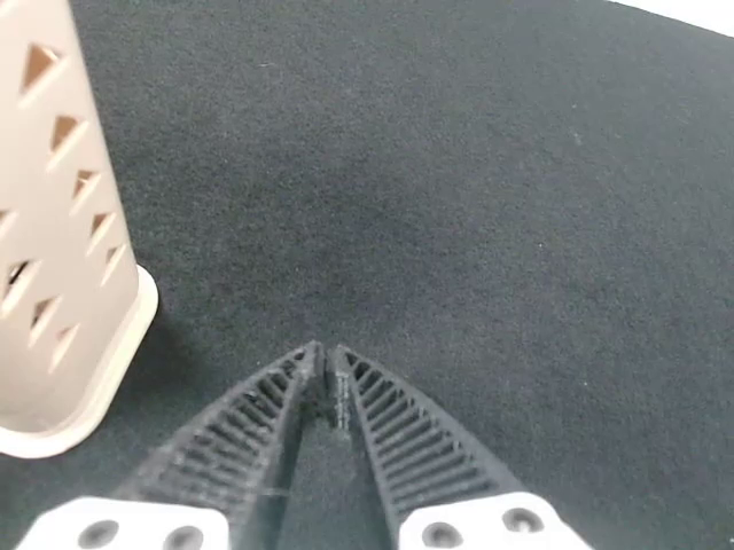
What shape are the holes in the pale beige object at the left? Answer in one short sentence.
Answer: The holes are triangular.
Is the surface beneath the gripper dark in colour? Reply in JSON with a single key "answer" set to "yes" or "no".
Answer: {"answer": "yes"}
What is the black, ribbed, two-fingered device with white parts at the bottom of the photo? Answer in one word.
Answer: Gripper
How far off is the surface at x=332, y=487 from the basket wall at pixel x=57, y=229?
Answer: 0.122 m.
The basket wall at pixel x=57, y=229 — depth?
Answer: 0.117 m.
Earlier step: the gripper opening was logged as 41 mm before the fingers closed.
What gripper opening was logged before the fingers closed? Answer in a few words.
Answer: 41 mm
